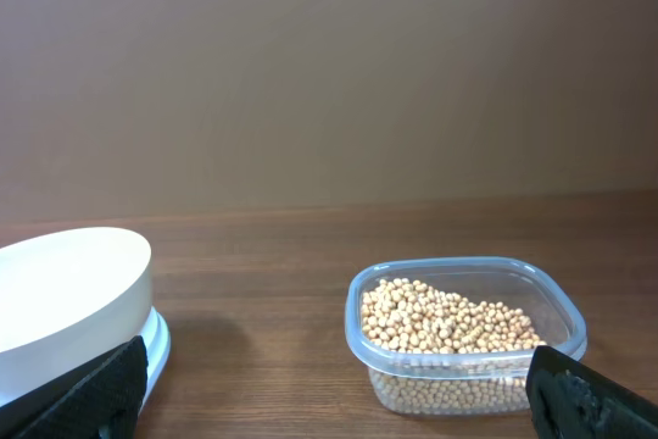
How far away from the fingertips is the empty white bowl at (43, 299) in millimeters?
Roughly 380 mm.
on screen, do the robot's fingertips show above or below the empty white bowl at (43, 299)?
Below.
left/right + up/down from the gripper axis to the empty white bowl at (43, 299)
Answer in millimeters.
Left 272 mm, down 145 mm.
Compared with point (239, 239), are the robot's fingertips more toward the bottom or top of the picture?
Bottom.
